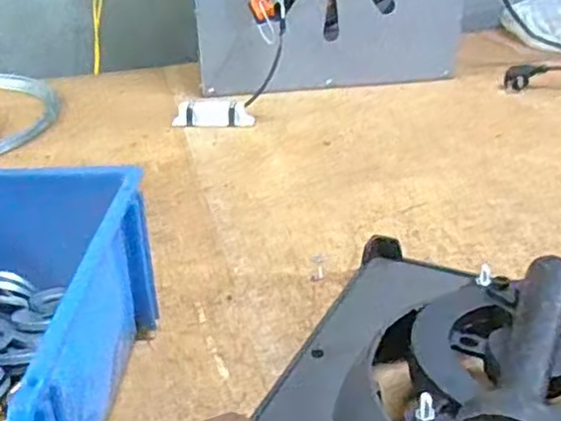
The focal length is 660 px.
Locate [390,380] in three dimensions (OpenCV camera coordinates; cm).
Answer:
(7.1, 11.1, 43.5)

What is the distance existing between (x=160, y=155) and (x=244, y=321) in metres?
0.371

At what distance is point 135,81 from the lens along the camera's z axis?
1.159 meters

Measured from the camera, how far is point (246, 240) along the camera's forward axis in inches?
25.78

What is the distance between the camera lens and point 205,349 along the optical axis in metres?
0.508

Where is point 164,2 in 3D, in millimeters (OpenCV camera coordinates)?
(-215, -383, 1219)

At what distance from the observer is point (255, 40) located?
3.302 ft

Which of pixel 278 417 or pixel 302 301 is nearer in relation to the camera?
pixel 278 417

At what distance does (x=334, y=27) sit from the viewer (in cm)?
103.8

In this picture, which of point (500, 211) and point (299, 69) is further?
point (299, 69)

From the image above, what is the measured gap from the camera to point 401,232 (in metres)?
0.665

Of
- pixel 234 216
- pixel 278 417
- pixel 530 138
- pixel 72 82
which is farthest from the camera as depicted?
pixel 72 82

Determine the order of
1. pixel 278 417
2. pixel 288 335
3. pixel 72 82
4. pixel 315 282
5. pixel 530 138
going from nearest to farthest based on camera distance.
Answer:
pixel 278 417
pixel 288 335
pixel 315 282
pixel 530 138
pixel 72 82

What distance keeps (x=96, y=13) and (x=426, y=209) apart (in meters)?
0.758

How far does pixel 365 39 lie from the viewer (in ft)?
3.469

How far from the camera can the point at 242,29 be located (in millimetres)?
1008

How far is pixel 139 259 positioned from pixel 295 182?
32.1 centimetres

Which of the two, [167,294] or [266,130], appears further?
[266,130]

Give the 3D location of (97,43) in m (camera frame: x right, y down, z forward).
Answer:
(-0.335, -0.306, 1.198)

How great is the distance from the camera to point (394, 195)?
742 millimetres

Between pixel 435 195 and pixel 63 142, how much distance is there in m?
0.495

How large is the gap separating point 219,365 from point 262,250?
169 mm

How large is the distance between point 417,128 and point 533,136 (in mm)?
143
